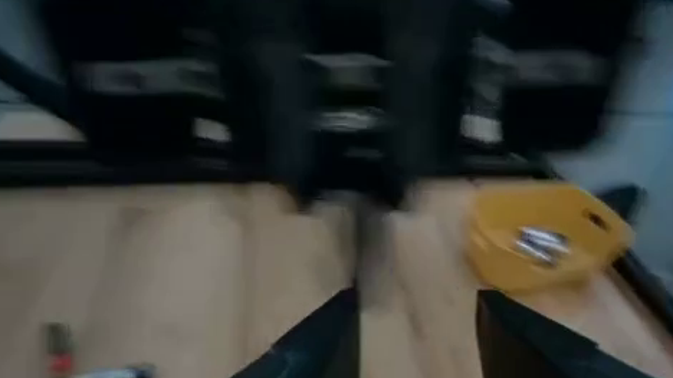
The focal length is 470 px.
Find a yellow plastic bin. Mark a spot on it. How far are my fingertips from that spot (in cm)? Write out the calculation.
Where the fingertips would meet: at (416, 309), depth: about 10.9 cm
Yellow plastic bin: at (554, 206), depth: about 53.4 cm
Ahead = object depth - fingertip depth = 53.4 - 10.9 = 42.5 cm
Right of the fingertips: about 20.0 cm
Down from the fingertips: about -4.6 cm
Distance = sqrt(ahead^2 + right^2 + down^2) = sqrt(42.5^2 + 20.0^2 + (-4.6)^2) = 47.2 cm
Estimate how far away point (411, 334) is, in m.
0.415
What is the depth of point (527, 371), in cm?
7.7
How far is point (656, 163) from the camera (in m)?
2.612
